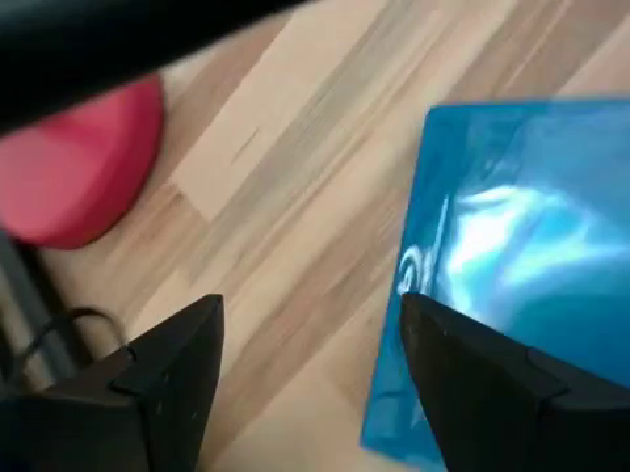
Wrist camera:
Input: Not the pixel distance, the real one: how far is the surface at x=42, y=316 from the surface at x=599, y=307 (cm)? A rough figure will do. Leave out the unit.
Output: 26
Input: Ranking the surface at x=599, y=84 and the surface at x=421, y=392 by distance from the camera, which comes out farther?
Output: surface at x=599, y=84
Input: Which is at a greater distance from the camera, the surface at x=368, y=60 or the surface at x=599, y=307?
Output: surface at x=368, y=60
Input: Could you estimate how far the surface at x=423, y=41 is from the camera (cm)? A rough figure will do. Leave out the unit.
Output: 20
